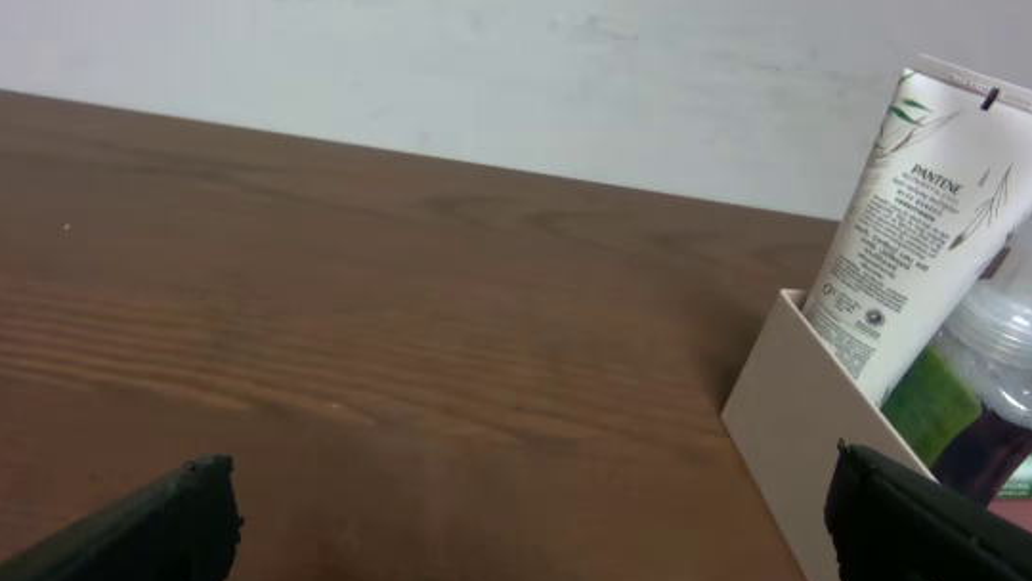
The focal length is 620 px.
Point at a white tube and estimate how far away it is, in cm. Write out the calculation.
Pixel: (981, 140)
Opposite edges: (816, 330), (1016, 86)
Size in the image = sqrt((1016 - 816)^2 + (330 - 86)^2) = 315 px
Actual size: about 12.3 cm
Depth = focal length * actual size / size in the image = 620 * 12.3 / 315 = 24.2 cm
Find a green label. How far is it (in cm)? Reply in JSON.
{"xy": [929, 408], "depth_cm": 27.7}
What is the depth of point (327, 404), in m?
0.319
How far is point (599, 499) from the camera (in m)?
0.298
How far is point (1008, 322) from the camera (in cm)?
25.7
